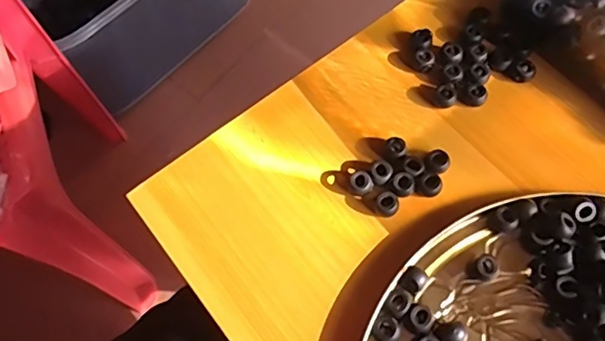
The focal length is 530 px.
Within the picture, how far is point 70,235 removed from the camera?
68.5 cm

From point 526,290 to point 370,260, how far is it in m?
0.102

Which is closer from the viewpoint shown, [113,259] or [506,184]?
[506,184]

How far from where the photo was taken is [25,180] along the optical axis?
0.606 metres

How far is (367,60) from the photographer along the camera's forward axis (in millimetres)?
422

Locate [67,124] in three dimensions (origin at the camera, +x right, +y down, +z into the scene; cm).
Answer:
(-42.9, -8.5, 97.0)

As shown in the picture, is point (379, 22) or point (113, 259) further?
point (113, 259)

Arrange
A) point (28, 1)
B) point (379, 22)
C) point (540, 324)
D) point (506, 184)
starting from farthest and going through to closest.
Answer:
point (28, 1) > point (379, 22) > point (506, 184) > point (540, 324)

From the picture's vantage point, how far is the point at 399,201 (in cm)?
37.0

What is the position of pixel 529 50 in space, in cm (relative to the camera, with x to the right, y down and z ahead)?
(17.6, -9.3, 41.1)

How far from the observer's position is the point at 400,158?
0.377m

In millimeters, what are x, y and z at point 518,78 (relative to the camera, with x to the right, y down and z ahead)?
(165, -71, 405)

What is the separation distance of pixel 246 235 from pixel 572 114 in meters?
0.258

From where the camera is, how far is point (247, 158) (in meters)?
0.391

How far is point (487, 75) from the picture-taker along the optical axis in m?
0.404

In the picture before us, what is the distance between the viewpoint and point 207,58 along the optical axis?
1055mm

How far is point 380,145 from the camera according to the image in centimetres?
39.1

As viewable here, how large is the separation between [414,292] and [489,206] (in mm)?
80

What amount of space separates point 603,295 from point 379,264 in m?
0.135

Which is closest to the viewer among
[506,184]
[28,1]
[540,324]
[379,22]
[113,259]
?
[540,324]

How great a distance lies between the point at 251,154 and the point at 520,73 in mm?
213

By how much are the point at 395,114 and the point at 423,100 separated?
0.024 m
